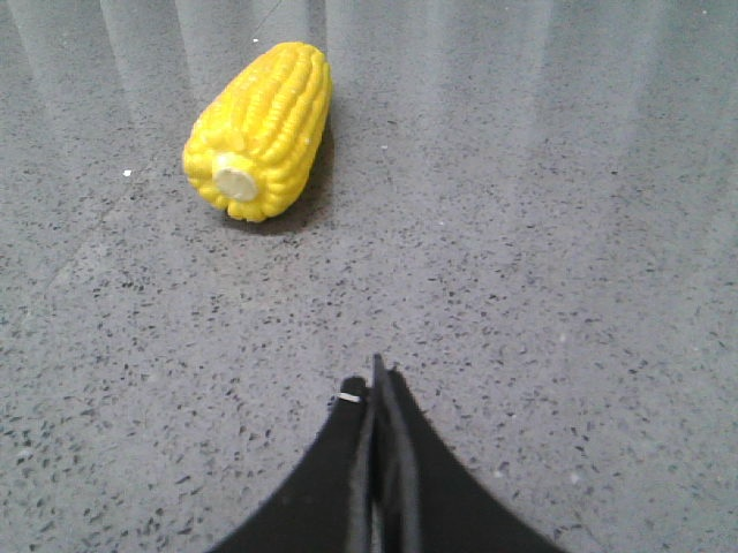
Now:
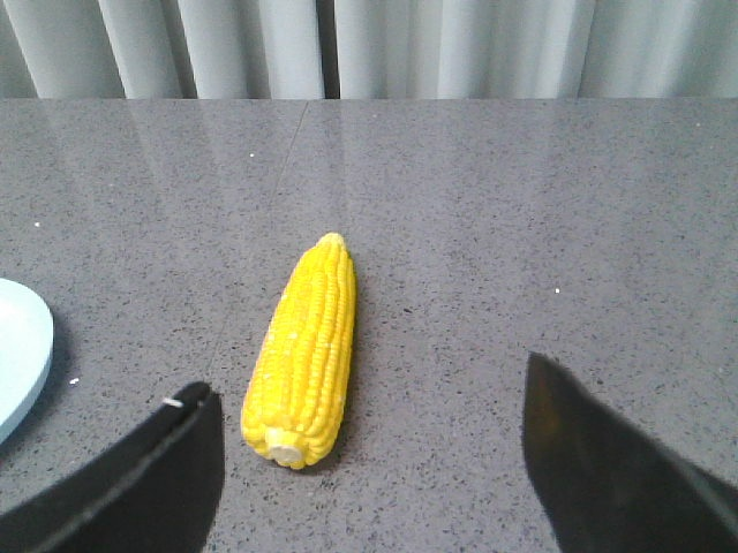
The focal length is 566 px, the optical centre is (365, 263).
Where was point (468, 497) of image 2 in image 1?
[460, 253]
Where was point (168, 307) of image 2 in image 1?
[115, 113]
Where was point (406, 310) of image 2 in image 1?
[390, 122]
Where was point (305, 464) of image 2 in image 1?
[262, 215]
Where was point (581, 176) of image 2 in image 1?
[584, 40]
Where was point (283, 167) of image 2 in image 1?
[258, 27]
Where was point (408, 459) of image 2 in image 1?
[388, 225]
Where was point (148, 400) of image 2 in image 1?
[79, 176]
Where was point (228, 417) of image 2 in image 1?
[174, 192]
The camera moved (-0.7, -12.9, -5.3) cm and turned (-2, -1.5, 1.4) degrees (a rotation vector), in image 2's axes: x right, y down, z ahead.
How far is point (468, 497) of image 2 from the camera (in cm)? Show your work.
In image 1: (460, 253)
Lens distortion: small
Corrected for the turn = (460, 253) rotated by (2, 1.5, -1.4) degrees = (475, 231)
Shift in y = 231 − 497 = -266 px
Pixels from centre = 231 − 263 = -32 px
Depth = (focal length × move down − pixels from centre × move ahead) / shift = (566 × (-12.9) − (-32) × (-5.3)) / (-266) = (-7301.4 − 169.6) / (-266) = -7471 / (-266) = 28.1 cm
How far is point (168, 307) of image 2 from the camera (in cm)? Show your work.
In image 1: (115, 113)
Lens distortion: small
Corrected for the turn = (115, 113) rotated by (2, 1.5, -1.4) degrees = (126, 99)
Shift in y = 99 − 307 = -208 px
Pixels from centre = 99 − 263 = -164 px
Depth = (focal length × move down − pixels from centre × move ahead) / shift = (566 × (-12.9) − (-164) × (-5.3)) / (-208) = (-7301.4 − 869.2) / (-208) = -8170.6 / (-208) = 39.3 cm
